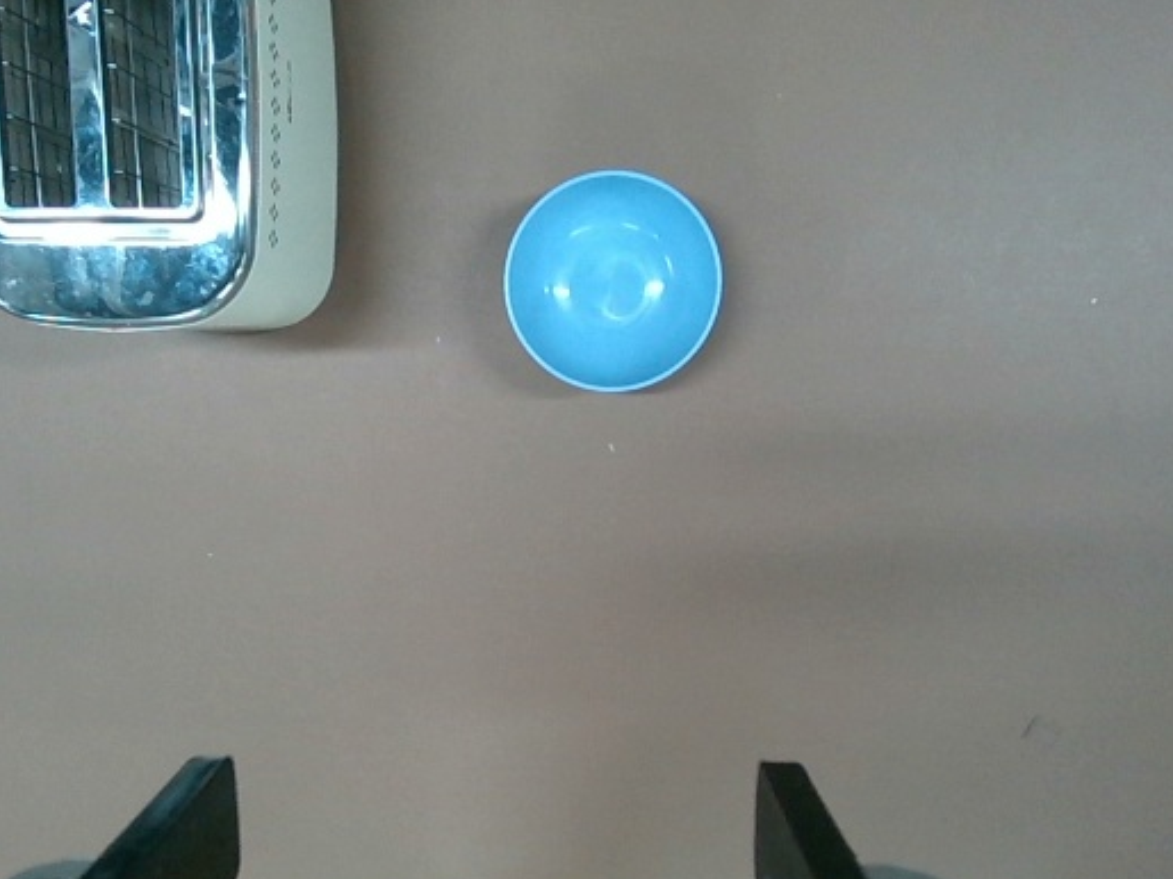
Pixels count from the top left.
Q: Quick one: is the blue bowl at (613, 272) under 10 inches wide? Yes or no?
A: Yes.
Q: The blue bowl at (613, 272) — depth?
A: Approximately 580 millimeters.
